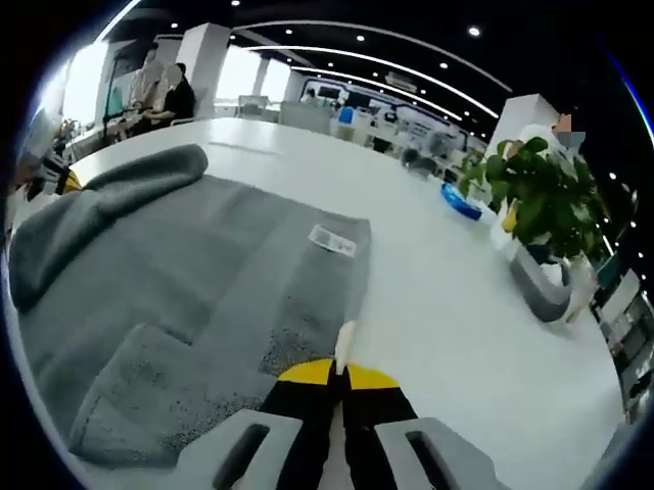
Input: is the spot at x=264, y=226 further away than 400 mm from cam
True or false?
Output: false
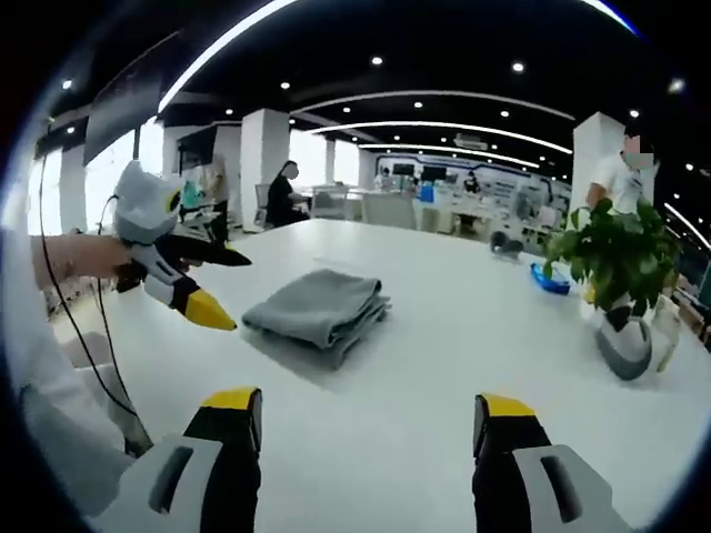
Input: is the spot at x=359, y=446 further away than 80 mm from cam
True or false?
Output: true
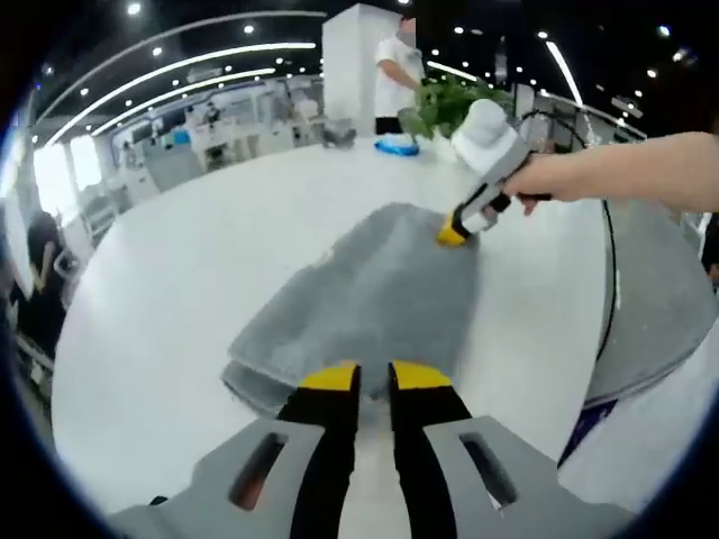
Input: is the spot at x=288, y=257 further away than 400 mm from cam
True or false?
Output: false
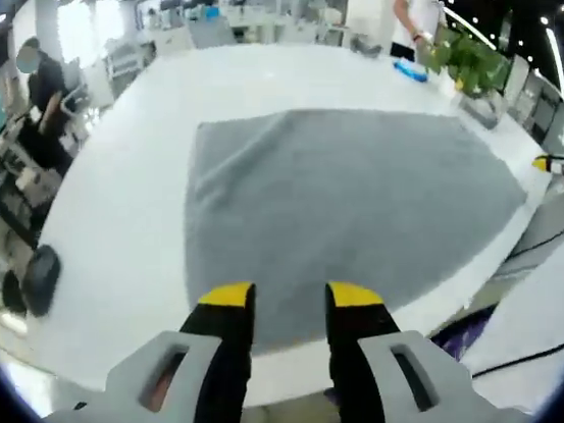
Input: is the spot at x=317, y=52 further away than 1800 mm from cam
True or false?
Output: false
